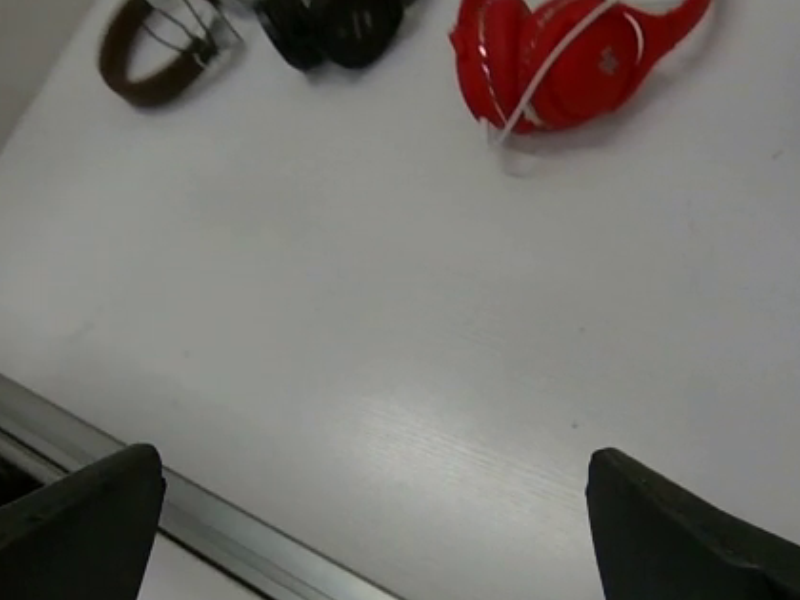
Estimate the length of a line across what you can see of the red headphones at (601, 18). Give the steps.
Physical span ≈ 16.7 cm
Edge pixels: (451, 34), (707, 8)
Span in the image = √((707 - 451)² + (34 - 8)²) = 257 px
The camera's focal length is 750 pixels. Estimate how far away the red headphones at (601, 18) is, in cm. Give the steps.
Distance = focal length · physical span / span in the image = 750 · 16.7 / 257 = 48.7 cm
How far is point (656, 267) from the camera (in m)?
0.46
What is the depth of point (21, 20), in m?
0.78
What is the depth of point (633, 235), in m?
0.48
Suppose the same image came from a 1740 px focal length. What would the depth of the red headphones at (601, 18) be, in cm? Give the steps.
Distance = focal length · physical span / span in the image = 1740 · 16.7 / 257 = 113.1 cm
